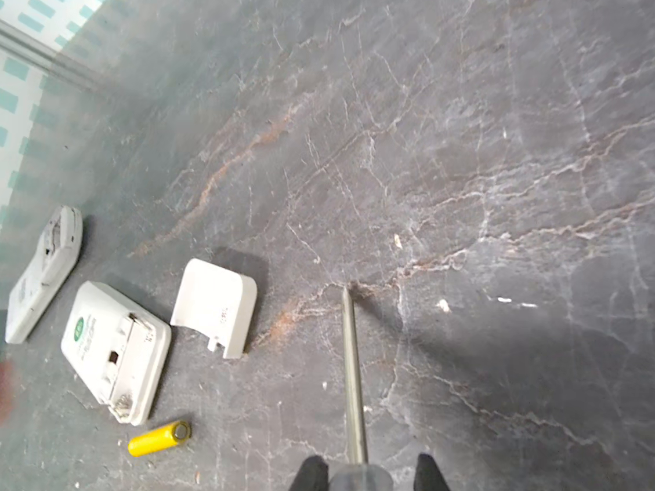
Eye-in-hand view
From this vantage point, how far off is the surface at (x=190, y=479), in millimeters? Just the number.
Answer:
192
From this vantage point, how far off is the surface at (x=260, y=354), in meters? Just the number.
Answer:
0.181
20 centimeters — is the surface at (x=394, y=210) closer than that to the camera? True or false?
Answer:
true
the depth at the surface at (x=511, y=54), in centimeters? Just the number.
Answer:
13.1
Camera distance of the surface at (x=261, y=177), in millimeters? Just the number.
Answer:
216
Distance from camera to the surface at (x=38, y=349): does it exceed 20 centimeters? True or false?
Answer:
true
